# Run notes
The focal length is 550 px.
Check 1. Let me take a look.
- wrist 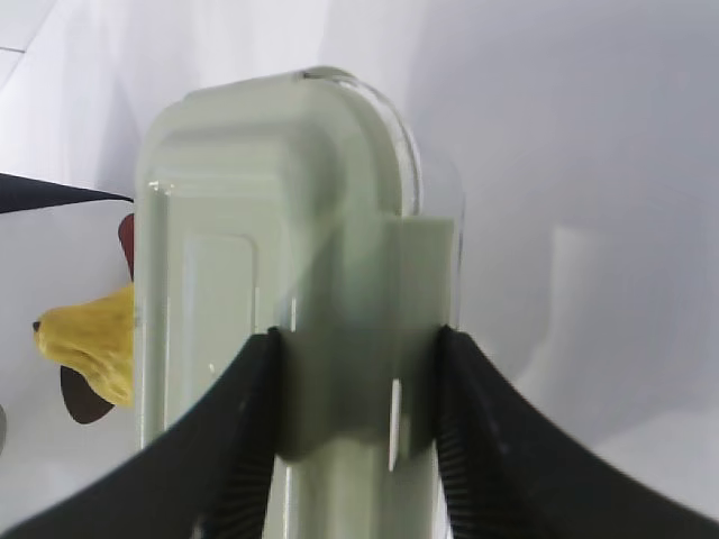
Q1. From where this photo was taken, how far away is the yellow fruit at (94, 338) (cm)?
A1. Approximately 28.3 centimetres

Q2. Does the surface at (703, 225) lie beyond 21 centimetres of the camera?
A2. Nope

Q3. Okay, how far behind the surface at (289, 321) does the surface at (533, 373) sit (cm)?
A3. Approximately 6.1 centimetres

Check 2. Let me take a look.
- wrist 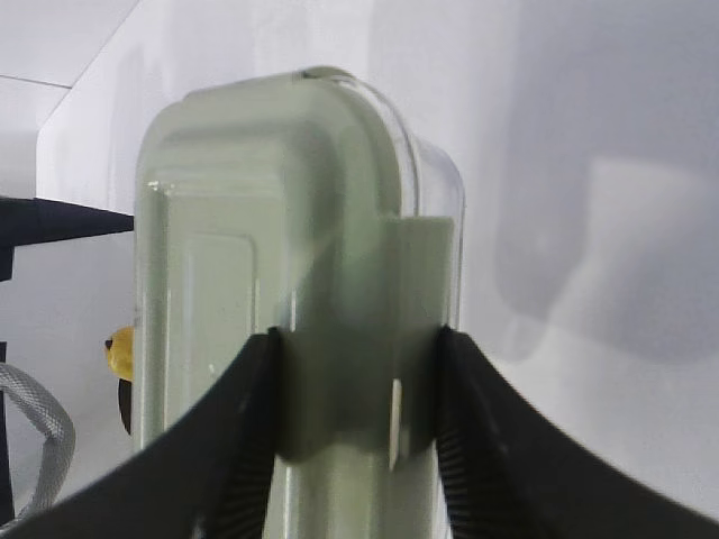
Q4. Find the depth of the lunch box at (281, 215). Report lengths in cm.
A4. Approximately 11.2 centimetres

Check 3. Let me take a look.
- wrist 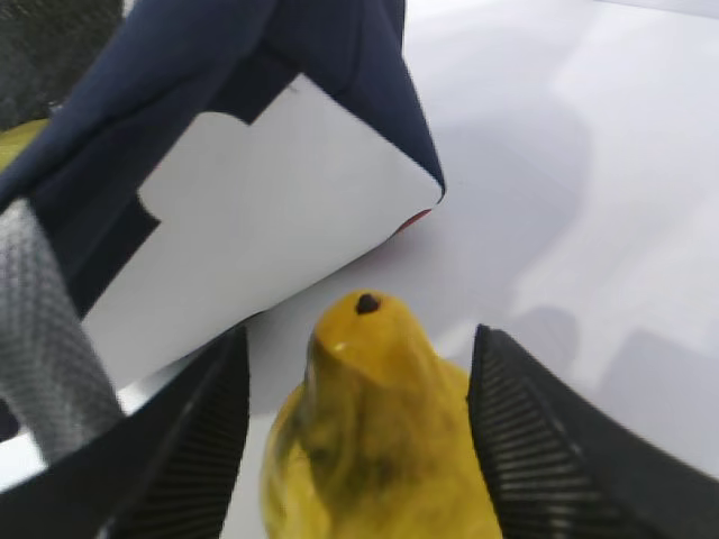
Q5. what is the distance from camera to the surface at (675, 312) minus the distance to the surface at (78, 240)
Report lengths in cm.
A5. Approximately 10.6 centimetres

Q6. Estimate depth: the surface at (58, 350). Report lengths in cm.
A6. Approximately 9.2 centimetres

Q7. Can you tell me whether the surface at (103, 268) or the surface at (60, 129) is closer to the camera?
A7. The surface at (60, 129)

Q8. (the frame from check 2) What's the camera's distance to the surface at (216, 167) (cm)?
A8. Approximately 12.9 centimetres

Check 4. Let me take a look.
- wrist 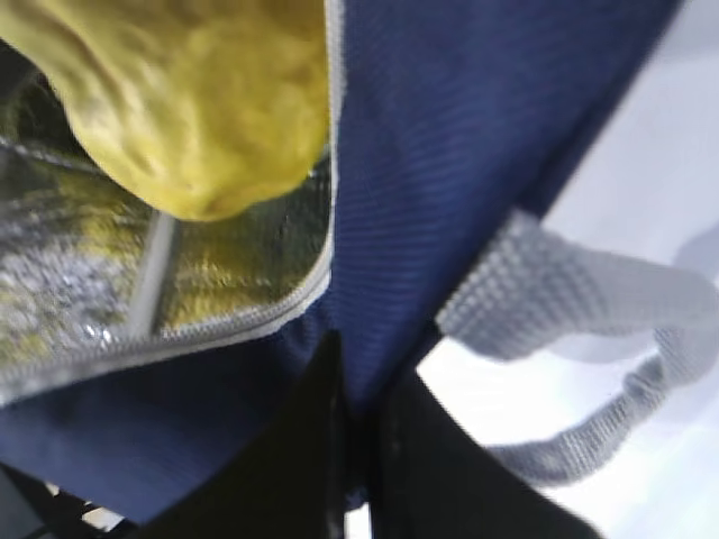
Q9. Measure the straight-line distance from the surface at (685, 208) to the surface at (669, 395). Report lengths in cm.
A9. Approximately 7.1 centimetres

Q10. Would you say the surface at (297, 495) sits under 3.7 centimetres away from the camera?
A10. Nope

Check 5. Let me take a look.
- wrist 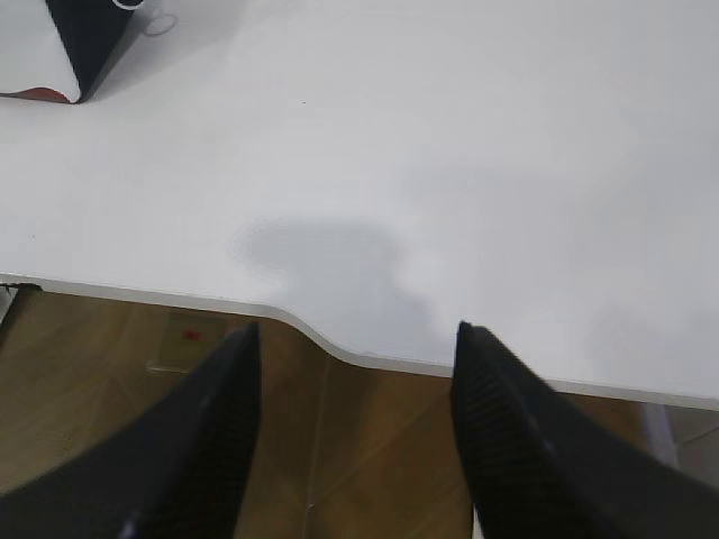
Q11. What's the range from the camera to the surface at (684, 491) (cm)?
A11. Approximately 6.4 centimetres

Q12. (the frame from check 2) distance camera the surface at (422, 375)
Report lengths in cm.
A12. Approximately 10.7 centimetres

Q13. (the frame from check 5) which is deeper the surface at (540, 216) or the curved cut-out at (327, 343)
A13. The surface at (540, 216)

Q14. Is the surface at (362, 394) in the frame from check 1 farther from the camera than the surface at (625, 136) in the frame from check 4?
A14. Nope

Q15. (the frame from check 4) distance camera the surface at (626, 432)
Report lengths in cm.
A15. Approximately 21.8 centimetres

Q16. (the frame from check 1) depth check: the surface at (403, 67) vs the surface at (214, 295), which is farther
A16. The surface at (403, 67)

